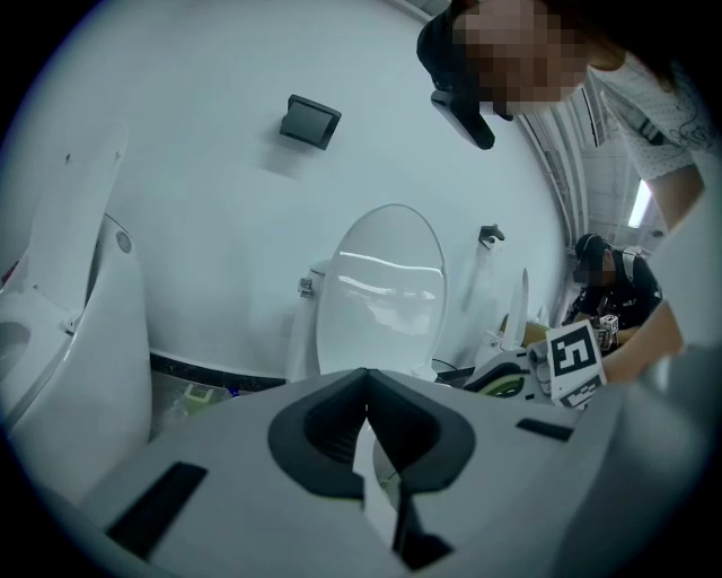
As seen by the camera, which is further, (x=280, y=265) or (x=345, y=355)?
(x=280, y=265)

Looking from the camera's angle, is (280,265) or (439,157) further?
(439,157)

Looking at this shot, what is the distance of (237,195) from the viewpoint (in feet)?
1.419

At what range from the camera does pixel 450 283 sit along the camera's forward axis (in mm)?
891

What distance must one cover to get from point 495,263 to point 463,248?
1.450 ft

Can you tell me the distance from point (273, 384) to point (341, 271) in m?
0.634

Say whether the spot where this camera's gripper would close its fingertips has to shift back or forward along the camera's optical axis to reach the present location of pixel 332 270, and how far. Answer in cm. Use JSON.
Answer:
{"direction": "forward", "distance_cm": 21.0}

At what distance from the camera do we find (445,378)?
1134 mm

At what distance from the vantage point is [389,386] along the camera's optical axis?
7.8cm

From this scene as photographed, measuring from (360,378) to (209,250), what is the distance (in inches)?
25.00

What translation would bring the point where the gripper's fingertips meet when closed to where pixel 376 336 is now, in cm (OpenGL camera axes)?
(2.1, -5.9, -27.1)

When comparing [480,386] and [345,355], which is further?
[345,355]

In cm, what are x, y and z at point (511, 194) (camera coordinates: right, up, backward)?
(115.5, 73.1, -97.9)

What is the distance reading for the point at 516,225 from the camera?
108.3cm

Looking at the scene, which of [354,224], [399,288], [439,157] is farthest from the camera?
[439,157]

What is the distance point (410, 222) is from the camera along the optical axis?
16.03 inches

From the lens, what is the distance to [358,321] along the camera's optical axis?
0.358m

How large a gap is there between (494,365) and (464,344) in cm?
110.6

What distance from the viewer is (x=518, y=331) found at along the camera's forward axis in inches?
38.42

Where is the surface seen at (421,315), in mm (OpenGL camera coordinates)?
(153, -73, -434)

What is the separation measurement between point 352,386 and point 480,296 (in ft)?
4.157

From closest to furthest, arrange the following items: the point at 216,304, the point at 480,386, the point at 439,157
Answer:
the point at 480,386
the point at 216,304
the point at 439,157

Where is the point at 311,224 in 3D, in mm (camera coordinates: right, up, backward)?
(-177, 219, -548)

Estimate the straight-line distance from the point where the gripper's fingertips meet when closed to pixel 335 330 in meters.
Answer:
0.237

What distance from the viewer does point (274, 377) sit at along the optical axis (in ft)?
2.060

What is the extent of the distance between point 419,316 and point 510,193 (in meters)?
1.381

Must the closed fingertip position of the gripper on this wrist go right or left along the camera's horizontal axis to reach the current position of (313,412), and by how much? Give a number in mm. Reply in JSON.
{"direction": "left", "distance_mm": 28}
